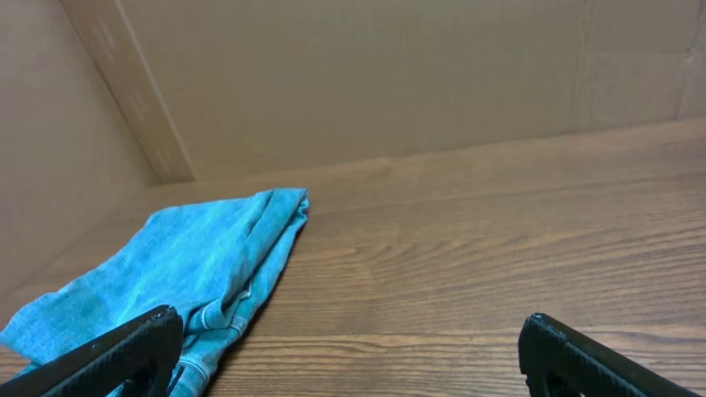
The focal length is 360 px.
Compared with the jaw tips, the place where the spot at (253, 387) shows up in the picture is lower.
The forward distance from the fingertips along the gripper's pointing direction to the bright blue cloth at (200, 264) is 9 inches.
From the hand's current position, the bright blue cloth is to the left.
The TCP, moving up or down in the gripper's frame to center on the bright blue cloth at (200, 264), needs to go 6 inches down.
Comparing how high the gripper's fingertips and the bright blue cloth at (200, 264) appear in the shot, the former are lower.
